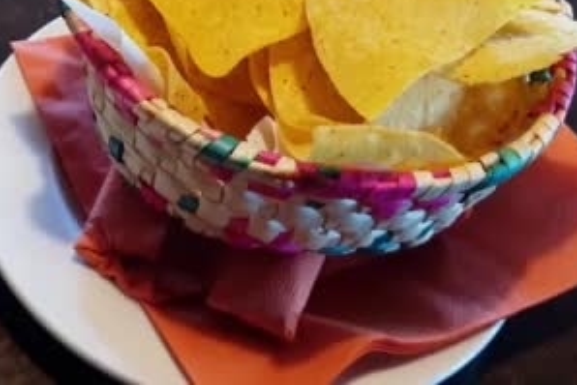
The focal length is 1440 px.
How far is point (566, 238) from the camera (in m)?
0.536
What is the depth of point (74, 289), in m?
0.508
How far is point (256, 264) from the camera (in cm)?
50.5
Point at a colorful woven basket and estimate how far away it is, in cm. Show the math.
Pixel: (281, 180)
Edge pixels: (103, 142), (521, 169)
Size in pixels = √((521 − 103)² + (169 − 142)²) = 419 px
True size ≈ 13.8 cm
Distance = focal length × true size ÷ size in pixels = 1440 × 13.8 ÷ 419 = 47.4 cm
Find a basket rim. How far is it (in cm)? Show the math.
Pixel: (320, 171)
Edge pixels: (88, 62), (552, 136)
Size in pixels = √((552 − 88)² + (136 − 62)²) = 470 px
True size ≈ 15.6 cm
Distance = focal length × true size ÷ size in pixels = 1440 × 15.6 ÷ 470 = 47.8 cm
